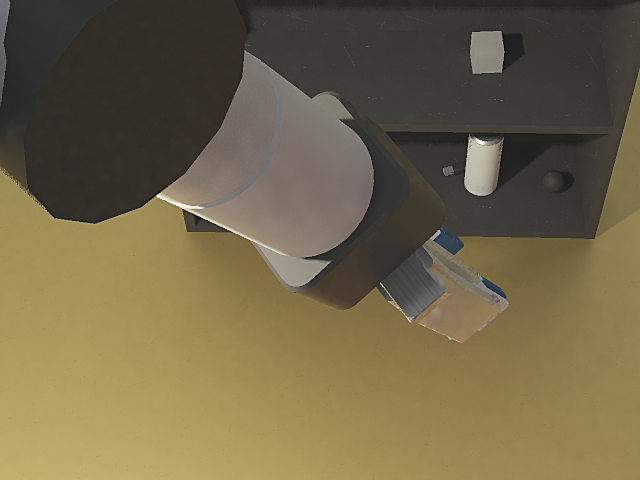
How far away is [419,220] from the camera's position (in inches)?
15.76

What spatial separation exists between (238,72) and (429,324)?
0.622 ft

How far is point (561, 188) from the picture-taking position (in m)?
1.88

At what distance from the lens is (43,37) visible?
0.774 ft

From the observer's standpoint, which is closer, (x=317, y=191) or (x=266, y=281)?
(x=317, y=191)

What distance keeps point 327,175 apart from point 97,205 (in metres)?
0.10

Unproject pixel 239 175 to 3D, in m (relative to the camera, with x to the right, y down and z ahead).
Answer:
(-0.022, -0.018, 0.322)

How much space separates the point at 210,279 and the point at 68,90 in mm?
1612

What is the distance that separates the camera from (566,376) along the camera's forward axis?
5.653 feet

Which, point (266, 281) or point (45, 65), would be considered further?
point (266, 281)

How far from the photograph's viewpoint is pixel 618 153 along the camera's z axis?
1963 millimetres

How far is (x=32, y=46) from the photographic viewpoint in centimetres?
23.6

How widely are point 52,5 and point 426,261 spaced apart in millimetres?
214

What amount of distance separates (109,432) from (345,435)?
34.0 cm

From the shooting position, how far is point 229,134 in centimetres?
30.8

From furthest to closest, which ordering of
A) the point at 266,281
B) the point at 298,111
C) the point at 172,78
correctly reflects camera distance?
the point at 266,281 > the point at 298,111 > the point at 172,78

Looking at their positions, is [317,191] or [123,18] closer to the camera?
[123,18]

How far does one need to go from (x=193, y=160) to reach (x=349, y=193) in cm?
9.2

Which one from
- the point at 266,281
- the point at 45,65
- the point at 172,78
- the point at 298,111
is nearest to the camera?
the point at 45,65

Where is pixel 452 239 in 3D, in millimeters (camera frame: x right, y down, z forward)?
(60, 0, 530)

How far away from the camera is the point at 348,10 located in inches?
68.61

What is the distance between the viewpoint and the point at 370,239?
15.35 inches

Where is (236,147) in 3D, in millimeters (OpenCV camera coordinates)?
(-22, -25, 313)
